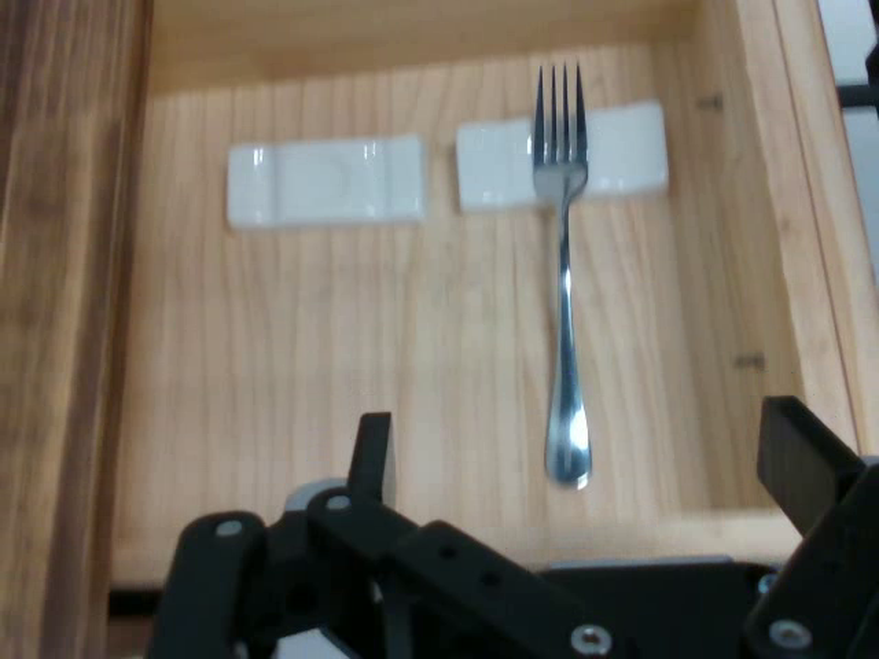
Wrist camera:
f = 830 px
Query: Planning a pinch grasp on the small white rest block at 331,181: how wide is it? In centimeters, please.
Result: Approximately 4.4 centimeters.
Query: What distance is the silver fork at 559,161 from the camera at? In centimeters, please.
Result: Roughly 40.3 centimeters from the viewpoint.
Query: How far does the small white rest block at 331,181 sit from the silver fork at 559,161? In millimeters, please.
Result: About 115 millimeters apart.
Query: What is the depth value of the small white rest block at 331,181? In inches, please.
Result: Its depth is about 16.6 inches.
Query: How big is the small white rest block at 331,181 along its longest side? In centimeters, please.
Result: 10.1 centimeters or so.
